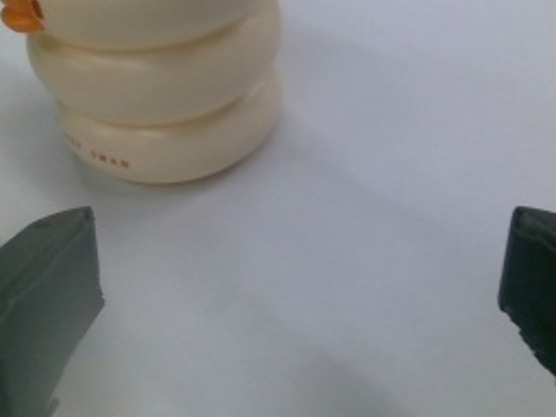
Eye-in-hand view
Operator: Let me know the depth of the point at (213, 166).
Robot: roughly 0.194m
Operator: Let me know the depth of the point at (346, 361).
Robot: roughly 0.153m
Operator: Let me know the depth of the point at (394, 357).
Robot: roughly 0.154m
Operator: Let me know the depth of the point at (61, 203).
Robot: roughly 0.197m
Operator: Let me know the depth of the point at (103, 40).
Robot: roughly 0.145m
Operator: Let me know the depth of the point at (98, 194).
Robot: roughly 0.200m
